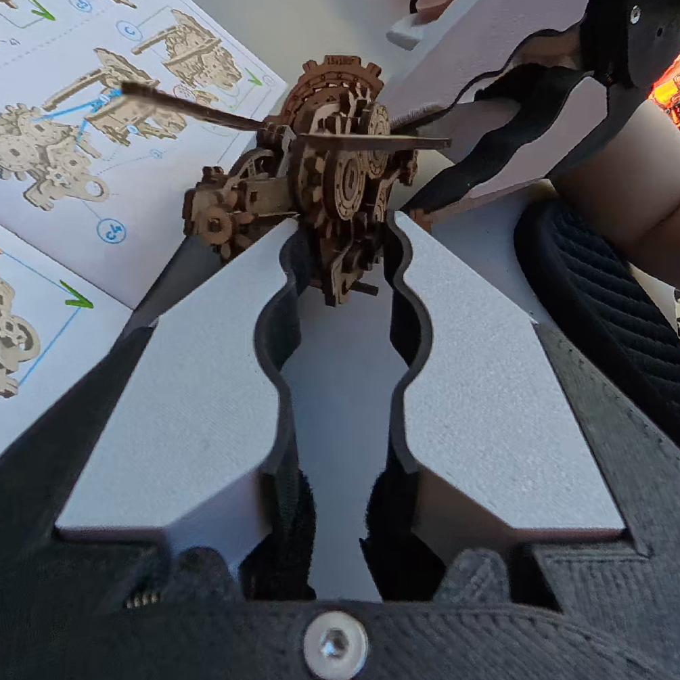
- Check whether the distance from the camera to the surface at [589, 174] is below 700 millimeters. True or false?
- True.
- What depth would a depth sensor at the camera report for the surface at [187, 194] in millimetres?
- Around 139 millimeters.
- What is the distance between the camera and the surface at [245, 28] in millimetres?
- Depth: 249 millimeters.
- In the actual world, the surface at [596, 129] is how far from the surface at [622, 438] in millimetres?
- That's roughly 175 millimeters.
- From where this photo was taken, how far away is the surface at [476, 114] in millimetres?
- The surface at [476, 114] sits about 210 millimeters away.
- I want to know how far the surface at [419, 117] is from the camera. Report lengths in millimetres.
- 156 millimeters.
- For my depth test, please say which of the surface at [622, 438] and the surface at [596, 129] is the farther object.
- The more distant is the surface at [596, 129].
